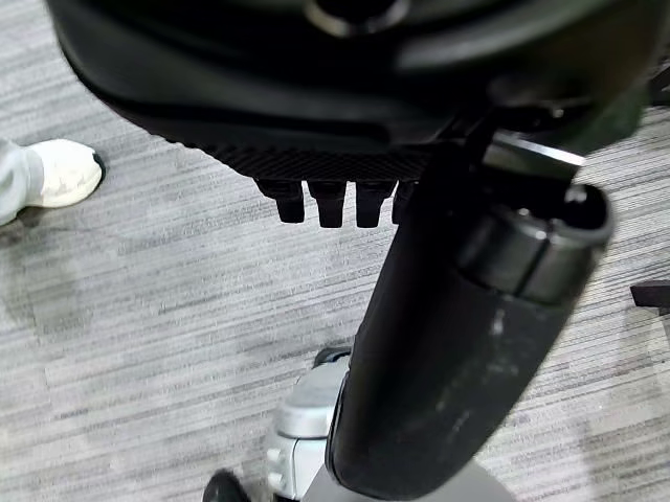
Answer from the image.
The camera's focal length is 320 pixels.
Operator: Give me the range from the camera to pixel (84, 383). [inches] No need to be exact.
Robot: The camera is 23 in from pixel (84, 383).
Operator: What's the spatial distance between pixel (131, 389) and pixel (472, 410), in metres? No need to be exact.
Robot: Roughly 0.70 m.
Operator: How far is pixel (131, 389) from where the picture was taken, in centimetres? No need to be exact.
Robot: Maybe 58 cm.
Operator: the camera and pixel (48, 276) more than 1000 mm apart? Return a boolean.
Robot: false
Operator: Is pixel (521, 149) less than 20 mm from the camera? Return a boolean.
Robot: false
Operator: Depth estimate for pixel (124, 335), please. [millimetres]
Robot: Somewhere near 587 mm.
